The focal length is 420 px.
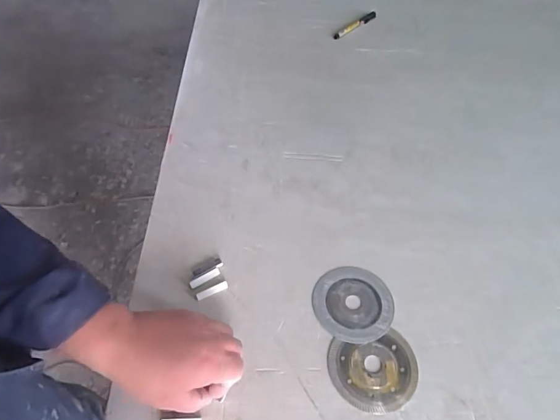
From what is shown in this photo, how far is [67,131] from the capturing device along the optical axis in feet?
6.564

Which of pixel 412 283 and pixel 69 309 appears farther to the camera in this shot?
pixel 412 283

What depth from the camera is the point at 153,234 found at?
551 millimetres

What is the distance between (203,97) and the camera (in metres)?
0.716

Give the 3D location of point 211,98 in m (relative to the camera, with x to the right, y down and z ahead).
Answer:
(-0.116, -0.189, 0.717)

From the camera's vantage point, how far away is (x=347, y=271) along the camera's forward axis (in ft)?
1.746

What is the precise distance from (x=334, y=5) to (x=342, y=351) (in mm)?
724

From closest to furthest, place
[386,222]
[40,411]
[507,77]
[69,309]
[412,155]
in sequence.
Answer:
1. [40,411]
2. [69,309]
3. [386,222]
4. [412,155]
5. [507,77]

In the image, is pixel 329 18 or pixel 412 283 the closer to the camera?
pixel 412 283

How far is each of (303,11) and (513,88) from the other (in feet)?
1.447

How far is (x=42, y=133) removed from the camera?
6.409ft

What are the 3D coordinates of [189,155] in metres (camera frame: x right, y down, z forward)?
(-0.137, -0.082, 0.637)

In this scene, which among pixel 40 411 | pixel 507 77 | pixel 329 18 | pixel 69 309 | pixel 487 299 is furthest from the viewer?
pixel 329 18

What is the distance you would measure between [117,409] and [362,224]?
36.8 centimetres

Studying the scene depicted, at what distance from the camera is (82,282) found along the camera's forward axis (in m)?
0.364

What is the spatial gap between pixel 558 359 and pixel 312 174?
14.98 inches

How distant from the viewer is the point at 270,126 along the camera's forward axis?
675 mm

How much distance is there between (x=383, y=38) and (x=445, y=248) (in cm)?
47.1

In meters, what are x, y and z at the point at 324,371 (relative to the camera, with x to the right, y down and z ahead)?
(0.050, 0.178, 0.458)

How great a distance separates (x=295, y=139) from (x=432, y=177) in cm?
21.5

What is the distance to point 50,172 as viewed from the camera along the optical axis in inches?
70.44

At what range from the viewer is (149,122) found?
196.3cm

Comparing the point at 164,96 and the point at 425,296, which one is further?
the point at 164,96
